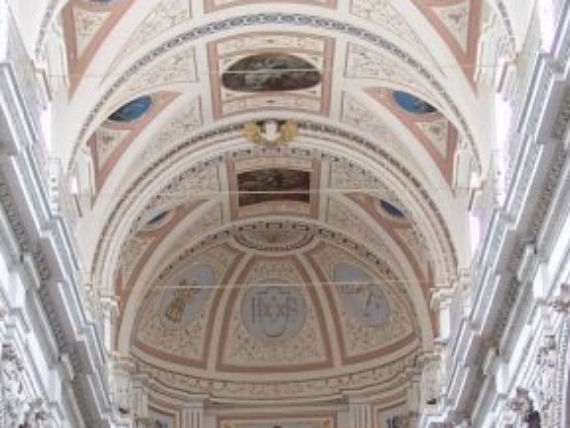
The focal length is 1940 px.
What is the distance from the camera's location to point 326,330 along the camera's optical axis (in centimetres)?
4202

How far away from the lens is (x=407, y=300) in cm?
4055

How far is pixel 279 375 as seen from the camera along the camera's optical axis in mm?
42092

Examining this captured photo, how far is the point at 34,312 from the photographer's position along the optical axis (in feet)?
85.6

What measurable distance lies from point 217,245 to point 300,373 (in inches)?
137

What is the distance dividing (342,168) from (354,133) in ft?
8.35

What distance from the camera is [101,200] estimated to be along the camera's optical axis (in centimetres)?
3372

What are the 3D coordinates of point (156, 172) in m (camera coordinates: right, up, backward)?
(-2.32, 0.74, -35.15)

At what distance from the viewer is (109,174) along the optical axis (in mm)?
33677

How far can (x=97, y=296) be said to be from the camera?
35.4m

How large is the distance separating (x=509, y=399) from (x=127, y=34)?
26.3 ft

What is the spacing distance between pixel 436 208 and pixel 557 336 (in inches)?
508

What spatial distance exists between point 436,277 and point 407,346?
407 centimetres

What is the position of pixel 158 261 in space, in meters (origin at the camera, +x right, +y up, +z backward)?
(-2.60, -0.98, -39.82)

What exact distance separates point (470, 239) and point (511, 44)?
7703mm

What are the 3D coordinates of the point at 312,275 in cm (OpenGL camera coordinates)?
(59, -131, -4130)

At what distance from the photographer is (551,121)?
20531 millimetres

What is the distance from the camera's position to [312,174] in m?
38.0
